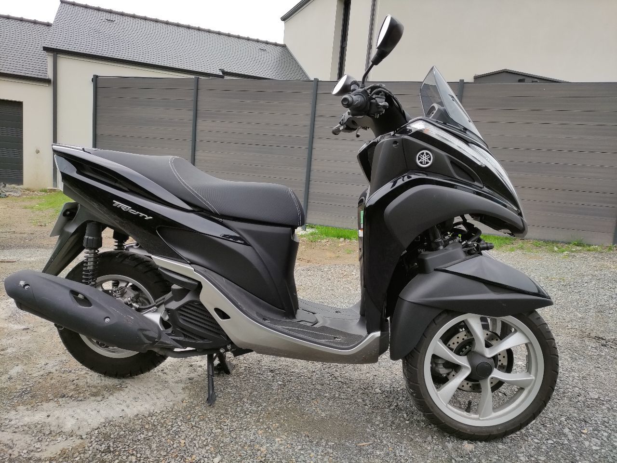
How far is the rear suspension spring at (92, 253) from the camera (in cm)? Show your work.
Opposite edges: (95, 223), (86, 284)
True size ≈ 22.6 cm
Size in the image = √((95 − 86)² + (284 − 223)²) = 62 px
Focal length ≈ 450 px
Distance from the camera = focal length × true size / size in the image = 450 × 22.6 / 62 = 164.0 cm
